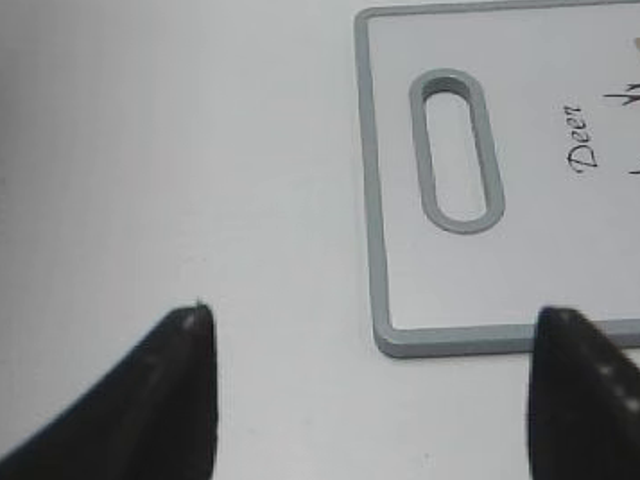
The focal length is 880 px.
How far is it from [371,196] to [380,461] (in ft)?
0.433

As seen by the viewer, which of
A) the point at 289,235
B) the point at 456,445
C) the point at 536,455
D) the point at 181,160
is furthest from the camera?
the point at 181,160

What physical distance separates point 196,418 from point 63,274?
335 mm

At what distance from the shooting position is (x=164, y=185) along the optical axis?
0.457 meters

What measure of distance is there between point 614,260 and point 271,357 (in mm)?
162

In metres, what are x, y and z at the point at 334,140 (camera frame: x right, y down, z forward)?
(0.008, -0.053, 0.467)

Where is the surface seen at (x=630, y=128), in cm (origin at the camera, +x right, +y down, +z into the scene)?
(16.1, -5.8, 45.0)

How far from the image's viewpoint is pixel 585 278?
1.311 feet

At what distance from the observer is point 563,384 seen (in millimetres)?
103

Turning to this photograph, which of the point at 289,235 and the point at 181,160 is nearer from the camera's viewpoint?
the point at 289,235

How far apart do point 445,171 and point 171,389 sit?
1.175ft

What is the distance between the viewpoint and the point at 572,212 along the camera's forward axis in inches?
16.59

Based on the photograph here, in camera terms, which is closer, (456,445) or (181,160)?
(456,445)

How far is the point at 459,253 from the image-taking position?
41.2 cm

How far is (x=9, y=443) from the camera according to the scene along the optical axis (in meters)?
0.382

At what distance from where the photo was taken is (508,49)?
19.32 inches

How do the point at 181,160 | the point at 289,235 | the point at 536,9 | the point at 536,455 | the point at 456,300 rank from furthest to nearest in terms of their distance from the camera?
the point at 536,9 → the point at 181,160 → the point at 289,235 → the point at 456,300 → the point at 536,455

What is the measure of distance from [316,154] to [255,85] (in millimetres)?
65

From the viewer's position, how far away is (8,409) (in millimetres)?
390

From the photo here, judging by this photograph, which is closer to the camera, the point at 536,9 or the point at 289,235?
the point at 289,235

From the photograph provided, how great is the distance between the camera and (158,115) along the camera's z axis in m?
0.487

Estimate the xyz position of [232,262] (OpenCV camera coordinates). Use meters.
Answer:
(-0.042, 0.010, 0.425)

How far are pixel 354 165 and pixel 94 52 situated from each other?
0.599 feet
